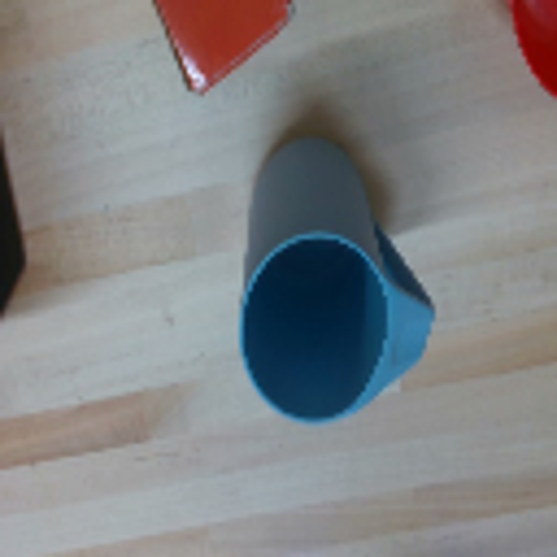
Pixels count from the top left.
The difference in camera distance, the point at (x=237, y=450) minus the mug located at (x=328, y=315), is nine centimetres.
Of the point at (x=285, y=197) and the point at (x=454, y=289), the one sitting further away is the point at (x=454, y=289).
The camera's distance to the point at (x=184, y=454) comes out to forty-six centimetres.
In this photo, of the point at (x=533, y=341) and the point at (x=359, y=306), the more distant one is the point at (x=533, y=341).
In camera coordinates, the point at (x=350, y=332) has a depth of thirty-four centimetres.
